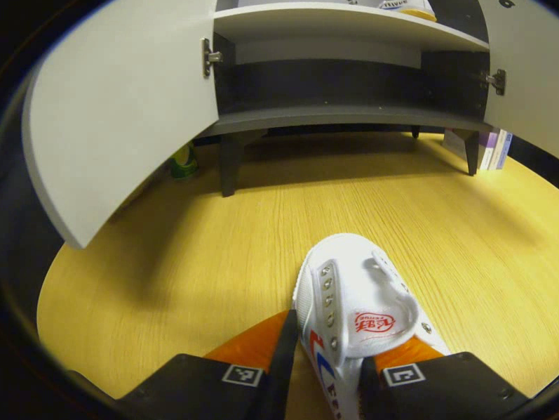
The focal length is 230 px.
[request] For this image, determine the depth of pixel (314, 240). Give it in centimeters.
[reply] ~24cm
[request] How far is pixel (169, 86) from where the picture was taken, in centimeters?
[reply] ~14cm
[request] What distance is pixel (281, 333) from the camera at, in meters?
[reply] ~0.12m
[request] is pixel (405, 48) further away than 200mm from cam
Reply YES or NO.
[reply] YES
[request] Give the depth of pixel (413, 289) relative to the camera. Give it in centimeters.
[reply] ~17cm
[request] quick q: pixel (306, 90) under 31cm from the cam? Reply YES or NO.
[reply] NO
